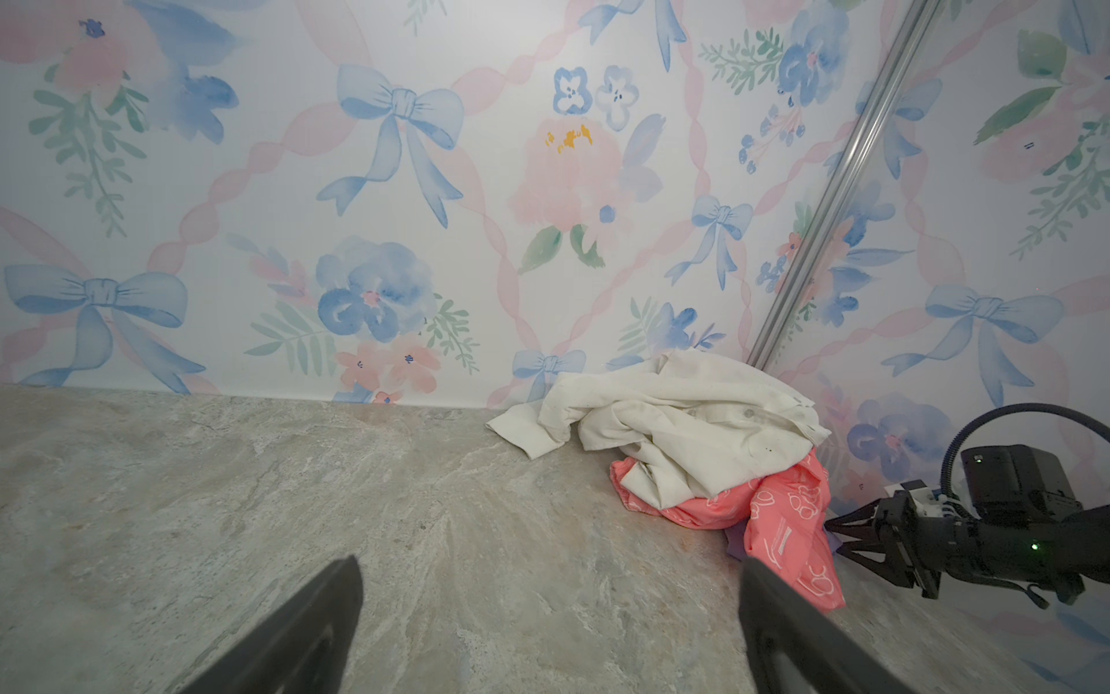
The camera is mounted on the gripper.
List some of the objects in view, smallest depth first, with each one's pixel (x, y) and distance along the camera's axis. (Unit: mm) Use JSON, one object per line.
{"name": "red patterned cloth", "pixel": [785, 509], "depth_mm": 472}
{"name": "purple cloth", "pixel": [735, 534], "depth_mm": 504}
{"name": "white cloth", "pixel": [696, 423], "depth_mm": 553}

